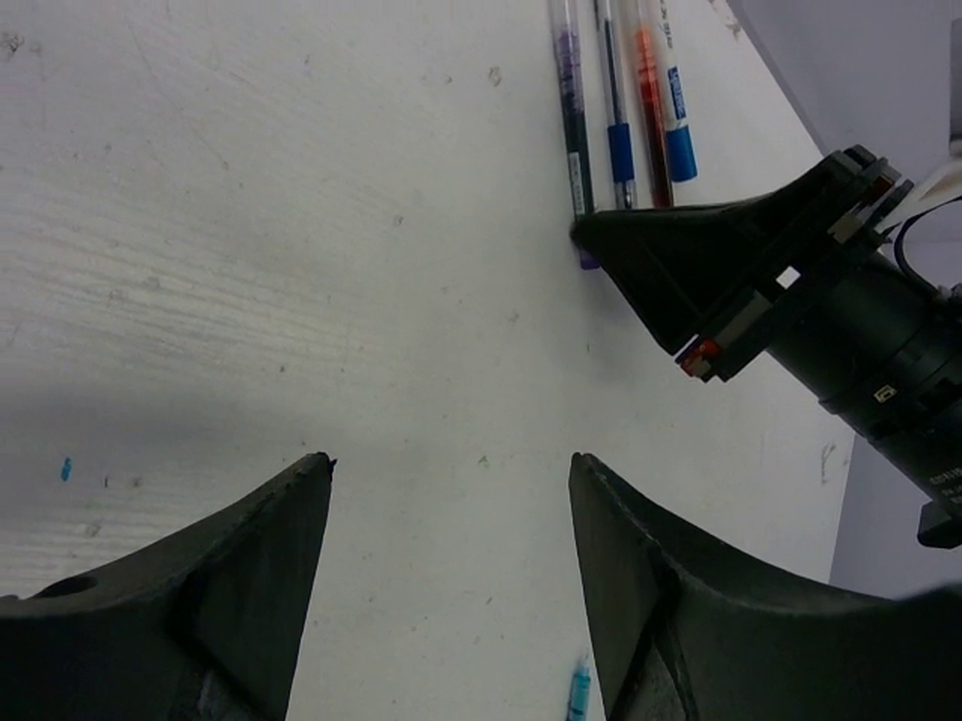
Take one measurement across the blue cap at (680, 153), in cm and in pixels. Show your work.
Real size ≈ 2.9 cm
Endpoints: (676, 130), (685, 180)
Size in the image = √((685 − 676)² + (180 − 130)²) = 51 px
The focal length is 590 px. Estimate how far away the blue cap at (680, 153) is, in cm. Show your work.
Depth = focal length × real size / size in the image = 590 × 2.9 / 51 = 33.5 cm
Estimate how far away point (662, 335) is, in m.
0.268
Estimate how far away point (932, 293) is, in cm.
21.6
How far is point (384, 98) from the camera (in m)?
0.217
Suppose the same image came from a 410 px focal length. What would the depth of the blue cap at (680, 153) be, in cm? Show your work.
Depth = focal length × real size / size in the image = 410 × 2.9 / 51 = 23.3 cm
